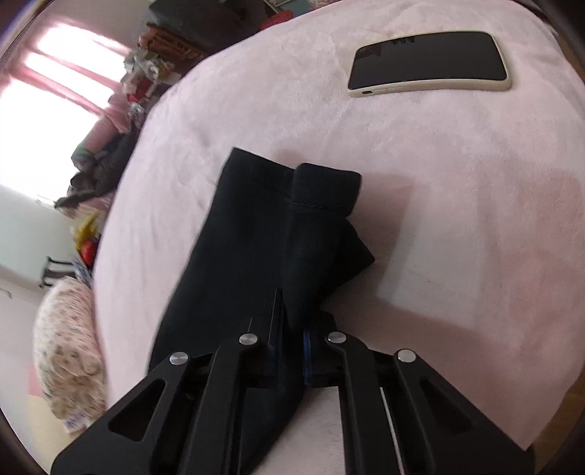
Prompt: Work out how far the surface at <405, 175> is from the camera's viewpoint.
(A) 10.3 cm
(B) 6.5 cm
(C) 16.3 cm
(D) 4.1 cm
Response: (A)

Prompt: What is the depth value of the surface at <323, 255>?
(A) 9.9 cm
(B) 6.8 cm
(C) 4.6 cm
Response: (A)

Prompt: The surface at <208, 235> is how far from the camera?
(A) 48.9 cm
(B) 9.4 cm
(C) 16.3 cm
(D) 28.2 cm
Response: (C)

Prompt: How far from the camera would you say the surface at <461, 183> is?
(A) 35.3 cm
(B) 21.8 cm
(C) 13.4 cm
(D) 8.3 cm
Response: (D)

Prompt: What's the length of the vector from the surface at <208, 235> to the surface at <254, 141>?
(A) 15.6 cm
(B) 9.9 cm
(C) 6.3 cm
(D) 4.0 cm
Response: (B)

Prompt: For this image, is the surface at <363, 193> less than 7 cm away from the camera?
(A) No
(B) Yes
Response: (A)

Prompt: Along the viewing direction, how far away is the surface at <254, 141>?
(A) 37.2 cm
(B) 71.2 cm
(C) 19.4 cm
Response: (C)

